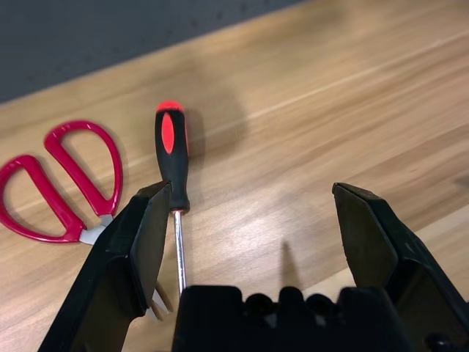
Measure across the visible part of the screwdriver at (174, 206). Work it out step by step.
Physical size ≈ 12.7 cm
Edges: (169, 100), (177, 269)
Size in pixels = √((177 - 169)² + (269 - 100)²) = 169 px
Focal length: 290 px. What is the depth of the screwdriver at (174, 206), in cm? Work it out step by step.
Distance from the camera = focal length · physical size / size in pixels = 290 · 12.7 / 169 = 21.8 cm
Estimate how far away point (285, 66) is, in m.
0.260
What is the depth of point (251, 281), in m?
0.198
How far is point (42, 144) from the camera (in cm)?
23.1
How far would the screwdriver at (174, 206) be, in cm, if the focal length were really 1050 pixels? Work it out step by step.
Distance from the camera = focal length · physical size / size in pixels = 1050 · 12.7 / 169 = 78.9 cm
